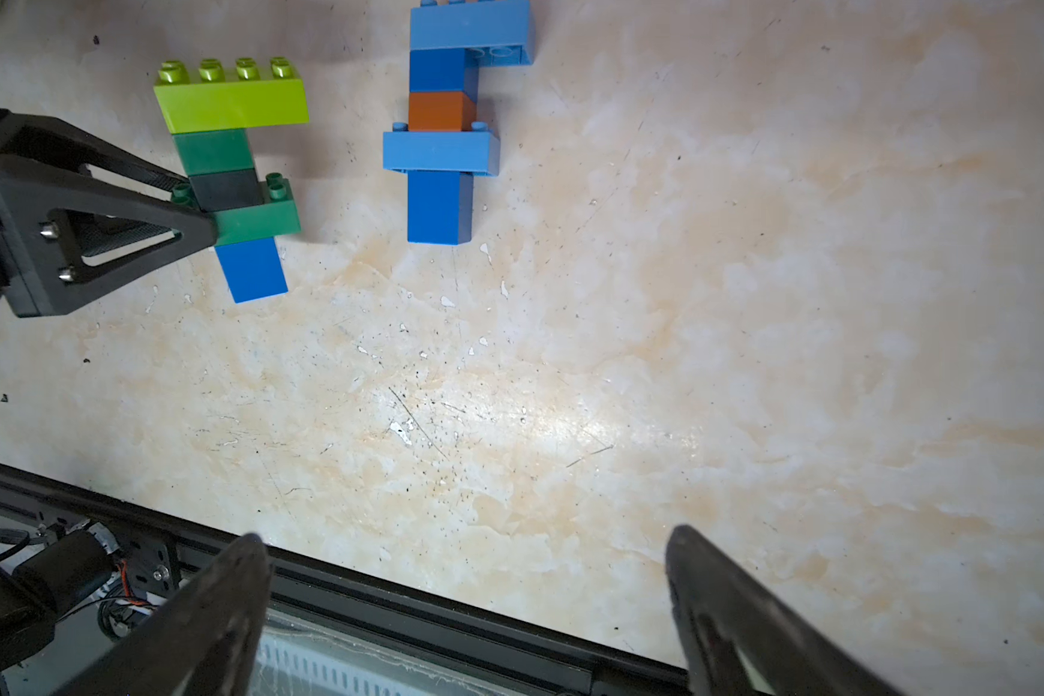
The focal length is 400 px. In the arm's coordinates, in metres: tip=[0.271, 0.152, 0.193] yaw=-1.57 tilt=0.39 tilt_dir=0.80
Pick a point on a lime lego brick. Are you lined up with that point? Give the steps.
Lime lego brick: pixel (220, 99)
Spot straight below the gripper: (546, 351)
Error right in the picture ≈ -0.153 m
Error up in the picture ≈ 0.129 m
Picture right, in the arm's axes = (cos(yaw), sin(yaw)) = (cos(-1.57), sin(-1.57)) = (0.001, -1.000)
Picture up, in the arm's axes = (-sin(yaw), cos(yaw)) = (1.000, 0.001)
Move = error right * picture right + error up * picture up = -0.153 * (0.001, -1.000) + 0.129 * (1.000, 0.001) = (0.129, 0.153) m
Target = tip + move = (0.271, 0.152) + (0.129, 0.153) = (0.400, 0.305) m
Distance to move = sqrt(0.129^2 + 0.153^2) = 0.200 m
Lined up (within 0.02 m)? 0.200 >= 0.02, so no
